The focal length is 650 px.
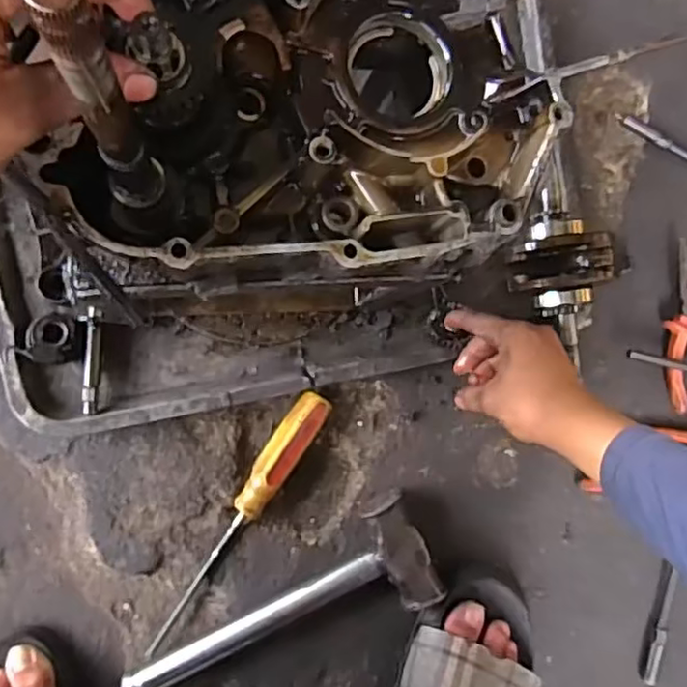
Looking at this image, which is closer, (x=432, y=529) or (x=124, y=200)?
(x=124, y=200)

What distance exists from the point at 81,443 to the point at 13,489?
7.0 centimetres

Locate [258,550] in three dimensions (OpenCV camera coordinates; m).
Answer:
(-0.072, 0.175, 0.548)

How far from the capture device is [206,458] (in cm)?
54.7

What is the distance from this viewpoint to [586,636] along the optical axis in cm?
59.5

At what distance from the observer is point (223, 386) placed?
53.4cm

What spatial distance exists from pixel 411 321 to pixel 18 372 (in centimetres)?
31.7

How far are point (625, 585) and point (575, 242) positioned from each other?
1.070 feet

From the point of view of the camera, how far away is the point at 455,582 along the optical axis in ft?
1.809

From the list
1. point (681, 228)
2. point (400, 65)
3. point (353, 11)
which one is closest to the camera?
point (353, 11)

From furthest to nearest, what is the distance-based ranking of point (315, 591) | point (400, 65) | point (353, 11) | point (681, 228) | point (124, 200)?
point (681, 228) → point (315, 591) → point (400, 65) → point (353, 11) → point (124, 200)

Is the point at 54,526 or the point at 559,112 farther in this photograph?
the point at 54,526

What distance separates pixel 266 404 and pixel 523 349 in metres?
0.230

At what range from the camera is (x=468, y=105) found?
1.108 feet

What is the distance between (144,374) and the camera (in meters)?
0.537

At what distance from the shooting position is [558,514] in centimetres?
59.3

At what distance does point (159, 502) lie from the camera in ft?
1.766

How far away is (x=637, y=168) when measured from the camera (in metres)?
0.613

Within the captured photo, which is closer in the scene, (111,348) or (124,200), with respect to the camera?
(124,200)

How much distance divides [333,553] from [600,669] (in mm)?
280

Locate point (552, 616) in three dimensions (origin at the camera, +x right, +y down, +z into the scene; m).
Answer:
(0.193, 0.253, 0.590)

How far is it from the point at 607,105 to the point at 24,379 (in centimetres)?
57.3

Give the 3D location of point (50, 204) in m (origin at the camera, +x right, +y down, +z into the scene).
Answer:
(-0.121, -0.058, 0.274)
